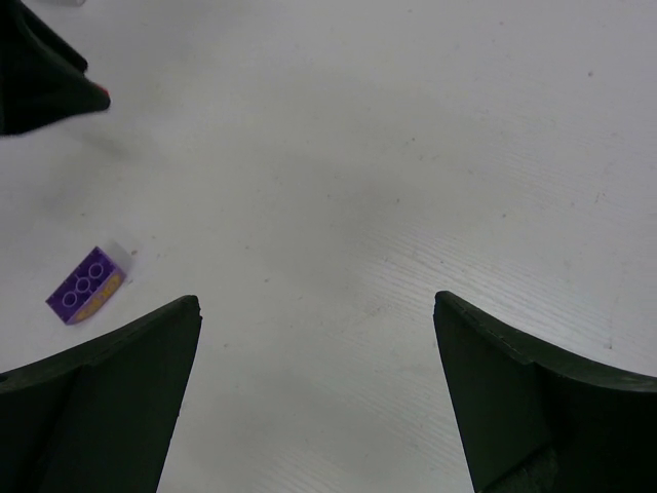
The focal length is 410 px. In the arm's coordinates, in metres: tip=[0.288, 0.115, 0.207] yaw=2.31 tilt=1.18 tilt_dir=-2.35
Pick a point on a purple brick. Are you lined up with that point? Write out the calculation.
Purple brick: at (97, 277)
Spot straight below the gripper: (354, 342)
Gap right in the picture ≈ -0.216 m
Gap up in the picture ≈ 0.056 m
Picture right, in the arm's axes = (cos(yaw), sin(yaw)) = (cos(2.31), sin(2.31)) = (-0.674, 0.739)
Picture up, in the arm's axes = (-sin(yaw), cos(yaw)) = (-0.739, -0.674)
Move = gap right * picture right + gap up * picture up = -0.216 * (-0.674, 0.739) + 0.056 * (-0.739, -0.674) = (0.104, -0.197) m
Target = tip + move = (0.288, 0.115) + (0.104, -0.197) = (0.392, -0.082) m
Distance to move = sqrt(0.104^2 + (-0.197)^2) = 0.223 m
Lined up (within 0.02 m)? 0.223 >= 0.02, so no
